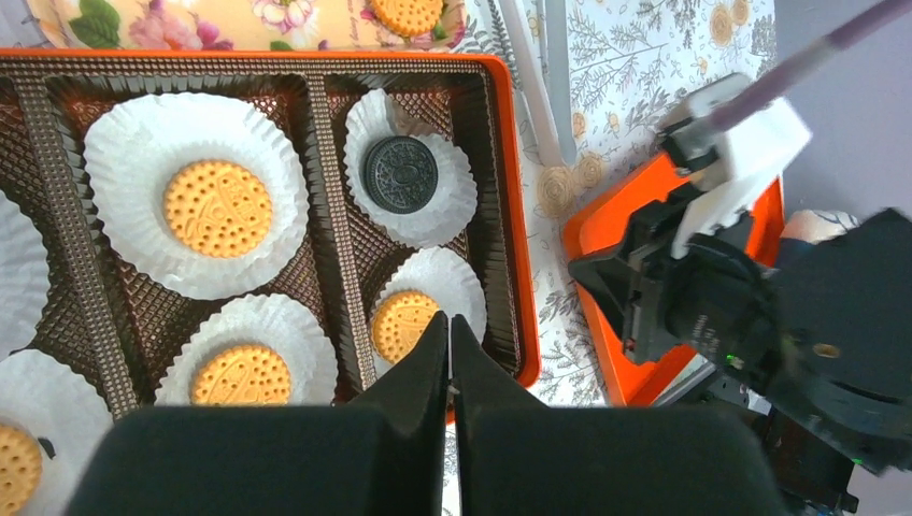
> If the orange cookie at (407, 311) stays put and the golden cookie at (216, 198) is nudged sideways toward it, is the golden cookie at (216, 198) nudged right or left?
right
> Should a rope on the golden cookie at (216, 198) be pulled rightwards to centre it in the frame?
yes
